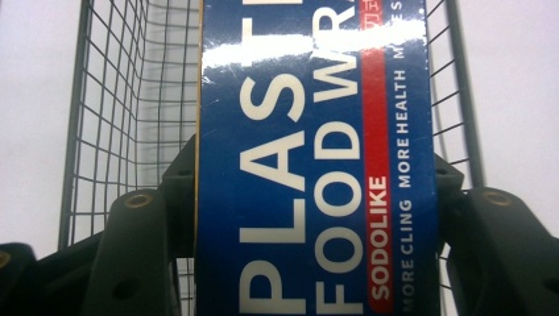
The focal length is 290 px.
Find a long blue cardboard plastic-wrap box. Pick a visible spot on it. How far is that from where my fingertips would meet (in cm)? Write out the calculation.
Where the fingertips would meet: pixel (292, 145), depth ≈ 10.8 cm
Long blue cardboard plastic-wrap box: pixel (317, 237), depth ≈ 7.0 cm
Ahead = object depth - fingertip depth = 7.0 - 10.8 = -3.8 cm
Right of the fingertips ≈ 0.4 cm
Down from the fingertips ≈ 2.4 cm
Straight-line distance = √(ahead² + right² + down²) = √((-3.8)² + 0.4² + 2.4²) = 4.5 cm
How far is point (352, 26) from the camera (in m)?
0.075
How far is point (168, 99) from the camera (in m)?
0.179
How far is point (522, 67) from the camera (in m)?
0.205
